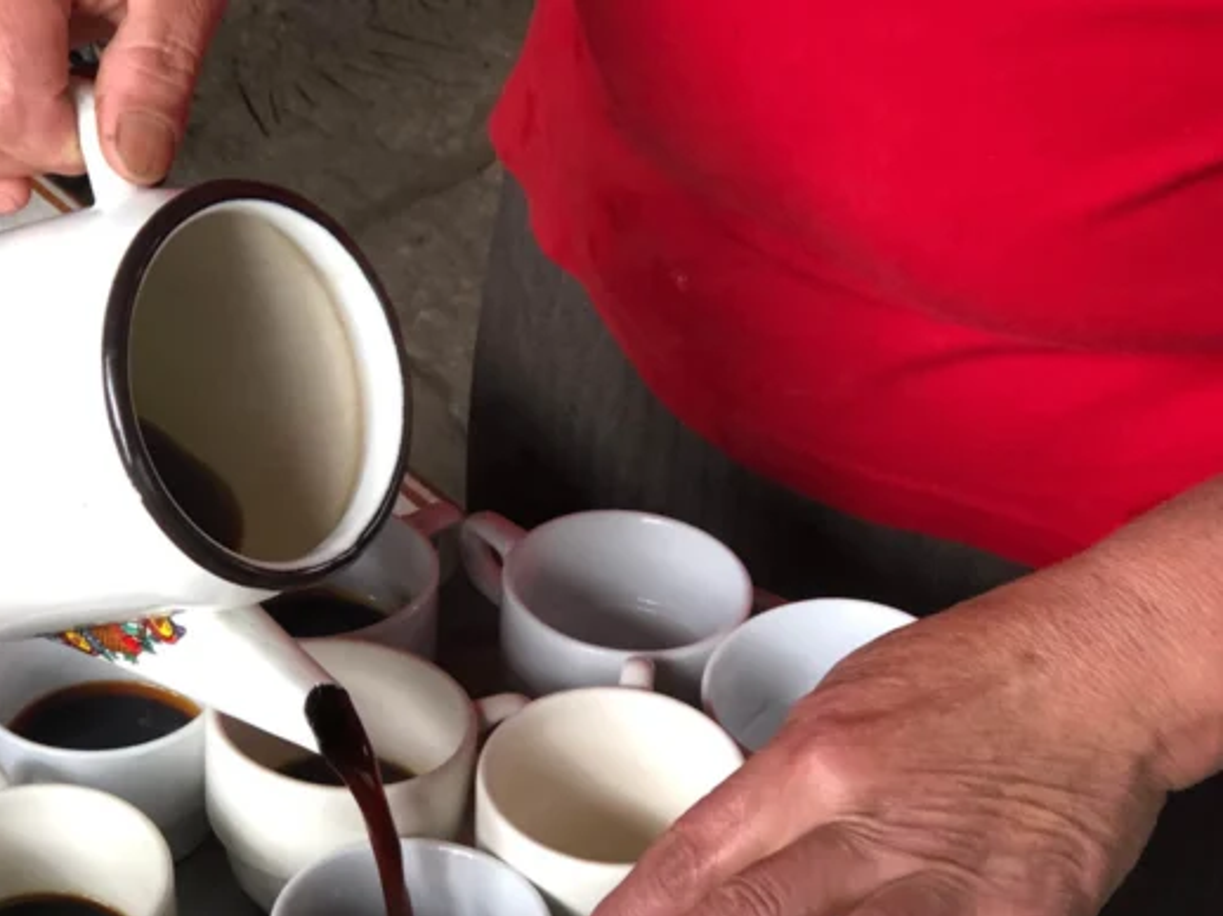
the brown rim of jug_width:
10.0 cm
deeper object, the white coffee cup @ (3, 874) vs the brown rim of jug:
the white coffee cup
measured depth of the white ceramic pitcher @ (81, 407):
71.4 cm
